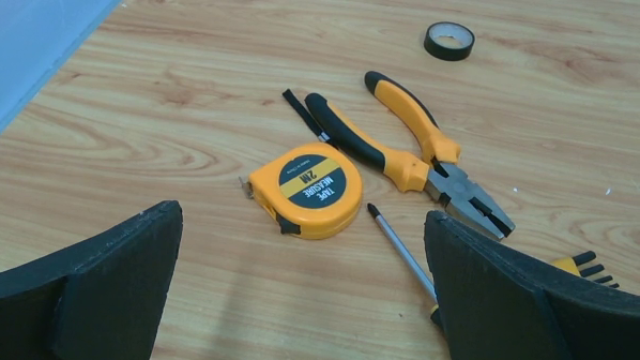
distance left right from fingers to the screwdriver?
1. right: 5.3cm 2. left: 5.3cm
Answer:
1. right: 5.3cm
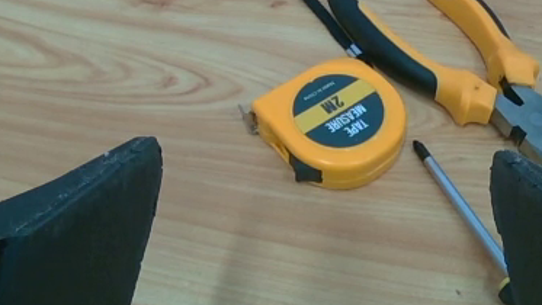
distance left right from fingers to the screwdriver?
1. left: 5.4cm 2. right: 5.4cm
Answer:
2. right: 5.4cm
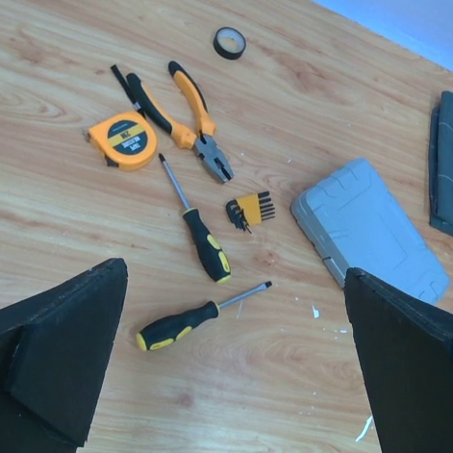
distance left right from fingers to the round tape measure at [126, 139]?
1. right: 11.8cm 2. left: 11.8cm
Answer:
2. left: 11.8cm
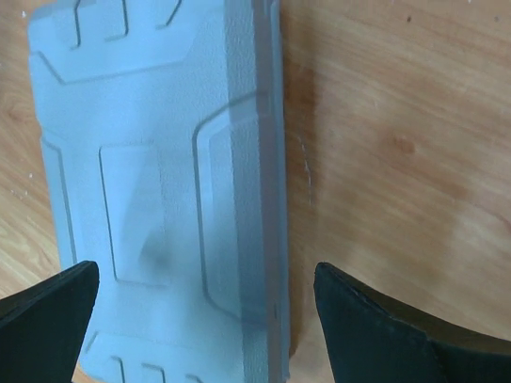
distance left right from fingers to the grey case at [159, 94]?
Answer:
left: 1.8cm
